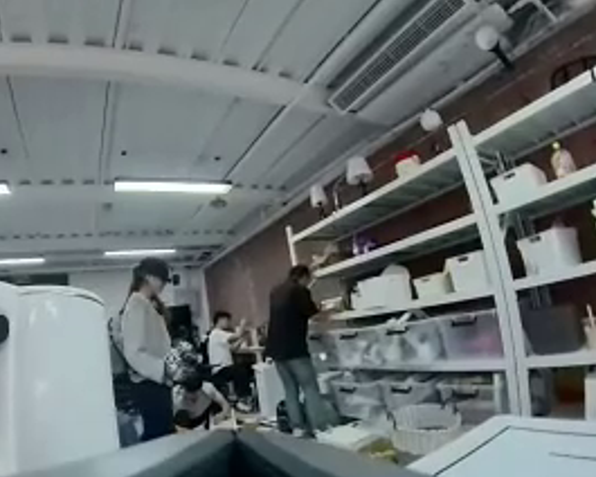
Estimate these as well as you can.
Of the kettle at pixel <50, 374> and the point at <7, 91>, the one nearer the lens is the kettle at pixel <50, 374>.
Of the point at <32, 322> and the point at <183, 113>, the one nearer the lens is the point at <32, 322>.
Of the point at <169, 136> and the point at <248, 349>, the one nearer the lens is the point at <169, 136>.
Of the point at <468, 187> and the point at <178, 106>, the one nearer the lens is the point at <468, 187>.
